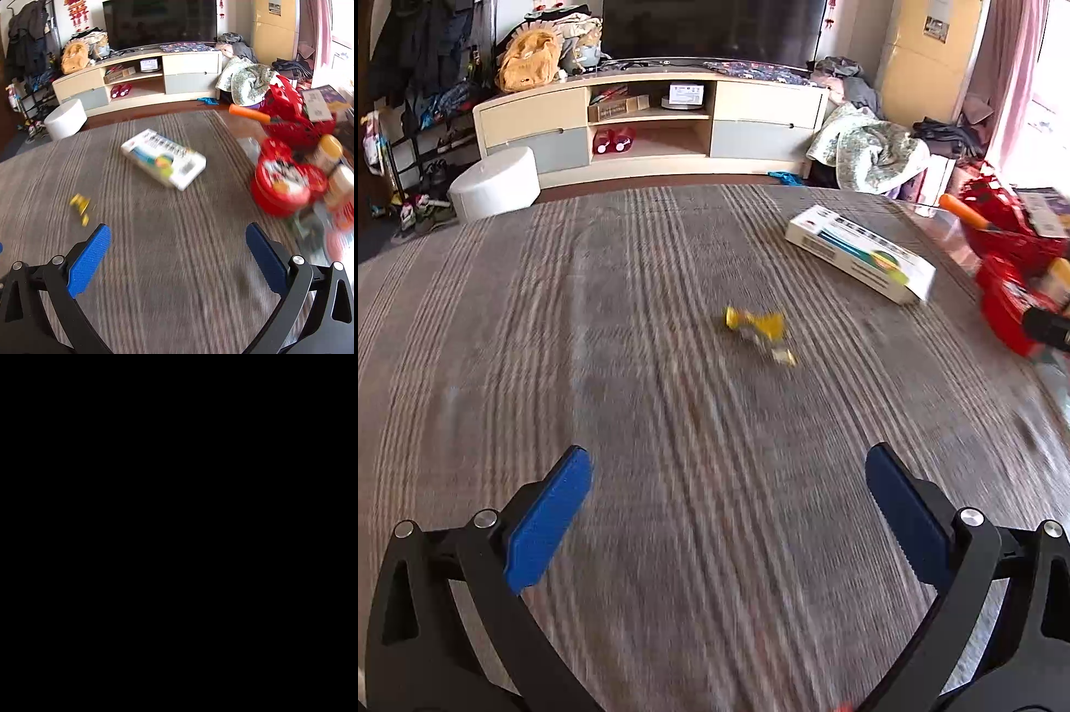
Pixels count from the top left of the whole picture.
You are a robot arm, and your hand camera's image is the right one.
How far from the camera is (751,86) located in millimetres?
1011

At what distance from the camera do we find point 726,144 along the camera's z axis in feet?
4.02

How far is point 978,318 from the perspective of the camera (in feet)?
0.98

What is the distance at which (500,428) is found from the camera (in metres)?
0.19

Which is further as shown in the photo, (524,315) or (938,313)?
(938,313)

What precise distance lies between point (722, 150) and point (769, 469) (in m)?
1.41

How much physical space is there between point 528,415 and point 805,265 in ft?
0.91

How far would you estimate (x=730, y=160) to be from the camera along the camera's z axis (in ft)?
4.22

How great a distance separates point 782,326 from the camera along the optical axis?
0.25 meters

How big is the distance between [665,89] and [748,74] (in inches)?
14.98

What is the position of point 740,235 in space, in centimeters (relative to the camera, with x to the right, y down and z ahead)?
(2.7, -12.6, 33.8)

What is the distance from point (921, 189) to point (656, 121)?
53.14 inches

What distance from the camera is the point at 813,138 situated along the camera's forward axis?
1.24m

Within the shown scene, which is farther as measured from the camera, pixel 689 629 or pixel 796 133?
pixel 796 133

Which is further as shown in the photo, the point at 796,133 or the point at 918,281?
the point at 796,133

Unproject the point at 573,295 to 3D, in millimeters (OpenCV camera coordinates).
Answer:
(-122, -51, 269)

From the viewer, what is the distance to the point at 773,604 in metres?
0.14
